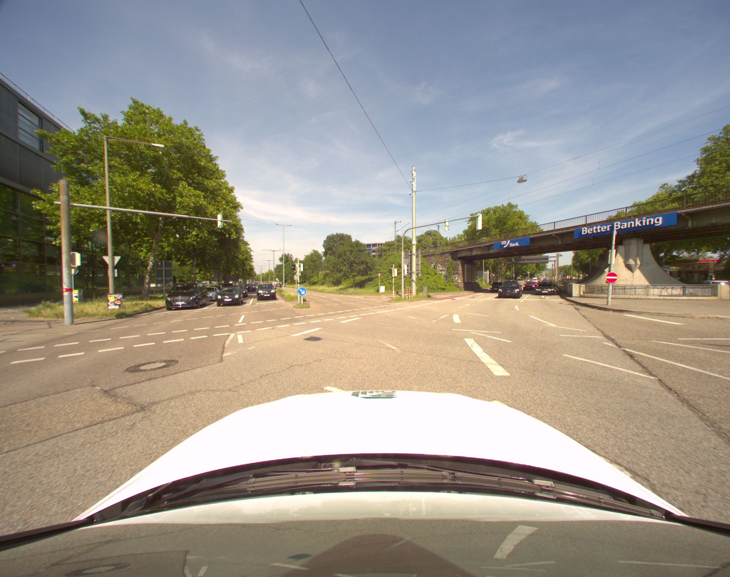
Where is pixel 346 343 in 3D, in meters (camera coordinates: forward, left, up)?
(7.17, 0.62, -1.46)

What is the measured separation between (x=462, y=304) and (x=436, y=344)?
44.3 feet

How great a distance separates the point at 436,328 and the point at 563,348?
3.76 metres

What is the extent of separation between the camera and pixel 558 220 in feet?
88.7

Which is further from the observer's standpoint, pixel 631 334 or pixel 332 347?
pixel 631 334

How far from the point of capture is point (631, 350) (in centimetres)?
590

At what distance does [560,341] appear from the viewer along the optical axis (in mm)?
7000

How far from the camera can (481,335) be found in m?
7.86

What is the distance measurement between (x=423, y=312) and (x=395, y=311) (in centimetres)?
152

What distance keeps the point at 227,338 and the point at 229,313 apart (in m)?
8.24

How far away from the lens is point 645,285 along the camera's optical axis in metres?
19.1

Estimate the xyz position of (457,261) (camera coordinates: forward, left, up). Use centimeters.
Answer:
(4134, -1329, 384)

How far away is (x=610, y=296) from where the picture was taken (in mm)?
20252

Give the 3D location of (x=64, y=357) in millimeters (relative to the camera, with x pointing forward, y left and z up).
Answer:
(6681, 7477, -1698)

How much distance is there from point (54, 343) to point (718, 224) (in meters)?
36.7

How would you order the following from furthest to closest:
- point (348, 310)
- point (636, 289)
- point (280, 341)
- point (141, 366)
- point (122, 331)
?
point (636, 289), point (348, 310), point (122, 331), point (280, 341), point (141, 366)

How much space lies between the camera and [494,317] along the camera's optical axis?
11665mm

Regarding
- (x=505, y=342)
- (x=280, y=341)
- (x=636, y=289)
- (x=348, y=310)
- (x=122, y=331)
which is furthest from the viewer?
(x=636, y=289)

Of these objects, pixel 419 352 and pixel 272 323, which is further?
pixel 272 323

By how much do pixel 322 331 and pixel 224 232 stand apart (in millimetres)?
32280

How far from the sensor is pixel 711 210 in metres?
18.5

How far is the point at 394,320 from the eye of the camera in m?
11.3
